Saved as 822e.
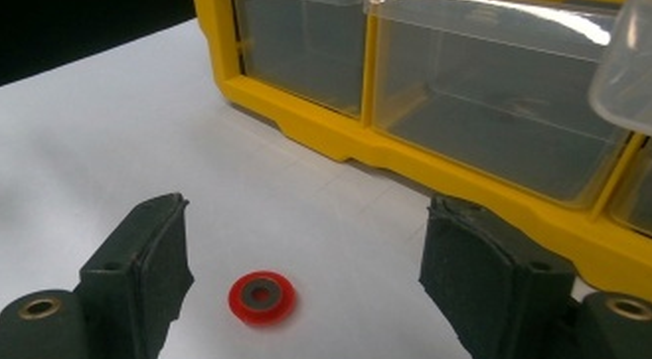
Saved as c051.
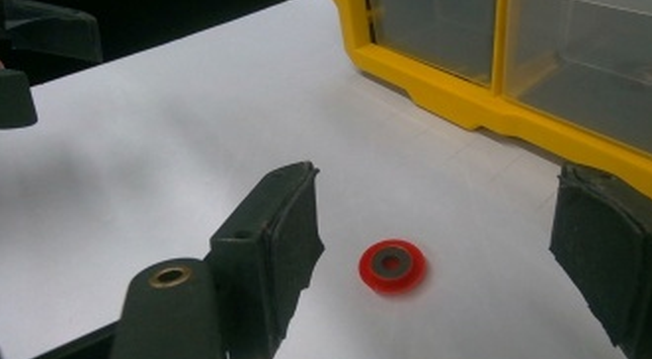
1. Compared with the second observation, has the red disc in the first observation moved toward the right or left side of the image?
left
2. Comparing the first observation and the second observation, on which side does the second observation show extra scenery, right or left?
left
